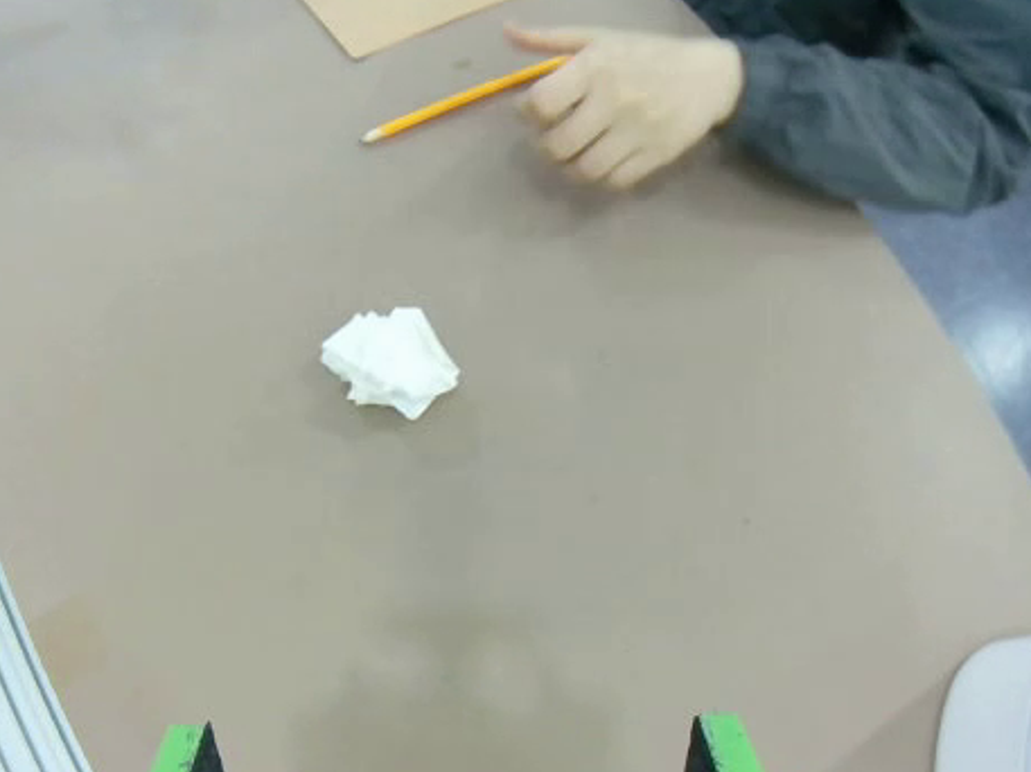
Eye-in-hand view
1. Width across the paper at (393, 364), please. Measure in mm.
Something like 58 mm.
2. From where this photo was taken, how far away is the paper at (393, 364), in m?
The camera is 0.426 m from the paper at (393, 364).
